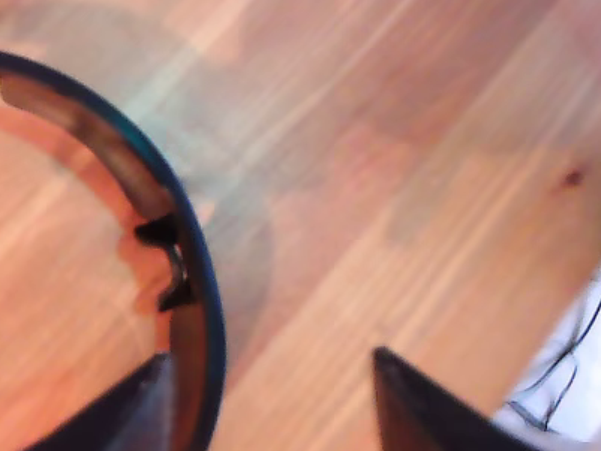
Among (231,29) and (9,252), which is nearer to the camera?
(9,252)

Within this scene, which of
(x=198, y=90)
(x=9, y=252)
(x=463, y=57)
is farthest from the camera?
(x=463, y=57)

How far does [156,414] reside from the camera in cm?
11.4

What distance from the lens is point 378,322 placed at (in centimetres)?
25.2

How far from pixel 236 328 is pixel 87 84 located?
97 millimetres

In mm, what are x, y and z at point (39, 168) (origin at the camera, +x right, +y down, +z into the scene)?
(-85, -19, 215)

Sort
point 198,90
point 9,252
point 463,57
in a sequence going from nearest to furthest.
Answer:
point 9,252, point 198,90, point 463,57

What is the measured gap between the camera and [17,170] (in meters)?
0.21

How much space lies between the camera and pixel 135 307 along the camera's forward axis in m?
0.22

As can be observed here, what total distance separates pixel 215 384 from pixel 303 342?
0.04 m

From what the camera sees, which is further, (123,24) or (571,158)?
(571,158)

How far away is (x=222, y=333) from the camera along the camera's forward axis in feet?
0.76

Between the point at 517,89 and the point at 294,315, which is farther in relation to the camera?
the point at 517,89

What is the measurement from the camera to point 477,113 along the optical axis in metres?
0.27

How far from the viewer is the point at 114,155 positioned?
8.78 inches

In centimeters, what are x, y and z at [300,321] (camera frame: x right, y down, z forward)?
(0.0, 3.4, 24.2)

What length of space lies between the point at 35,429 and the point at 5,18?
13.2cm

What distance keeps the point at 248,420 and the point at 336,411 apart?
0.03 meters

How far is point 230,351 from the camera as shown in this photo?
23.3cm

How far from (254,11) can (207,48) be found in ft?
0.07

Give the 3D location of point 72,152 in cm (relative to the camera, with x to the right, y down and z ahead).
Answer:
(-7.5, -2.4, 21.9)

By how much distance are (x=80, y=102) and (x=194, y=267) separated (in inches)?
2.62

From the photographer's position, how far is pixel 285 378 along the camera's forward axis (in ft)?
0.79
